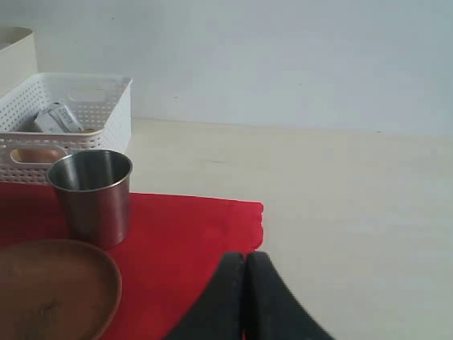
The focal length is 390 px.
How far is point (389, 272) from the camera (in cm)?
40.3
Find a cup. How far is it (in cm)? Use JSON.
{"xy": [89, 180], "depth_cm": 41.3}
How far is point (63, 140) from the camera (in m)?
0.432
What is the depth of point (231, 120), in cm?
69.3
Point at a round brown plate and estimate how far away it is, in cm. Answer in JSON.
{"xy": [54, 290], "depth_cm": 34.3}
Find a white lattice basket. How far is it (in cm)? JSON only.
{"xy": [98, 98], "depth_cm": 62.3}
